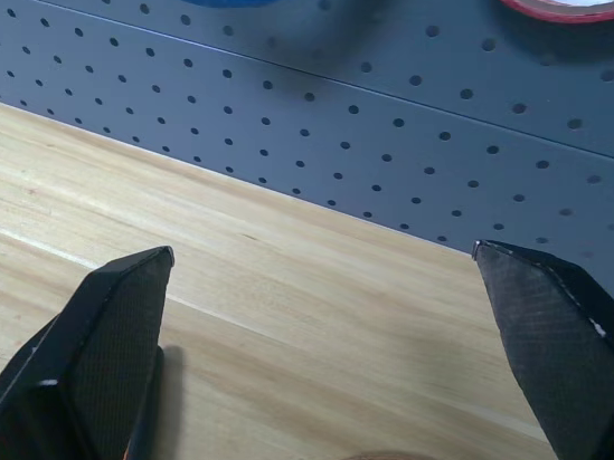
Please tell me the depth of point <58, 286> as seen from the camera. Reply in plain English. Point <58, 286> has a depth from the camera of 0.22 m.
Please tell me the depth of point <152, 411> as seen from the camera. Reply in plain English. Point <152, 411> has a depth from the camera of 0.19 m.
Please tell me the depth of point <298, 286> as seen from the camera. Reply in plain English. Point <298, 286> has a depth from the camera of 0.24 m.
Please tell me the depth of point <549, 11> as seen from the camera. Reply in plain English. Point <549, 11> has a depth from the camera of 0.15 m.
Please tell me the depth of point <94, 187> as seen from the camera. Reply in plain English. Point <94, 187> has a depth from the camera of 0.27 m.
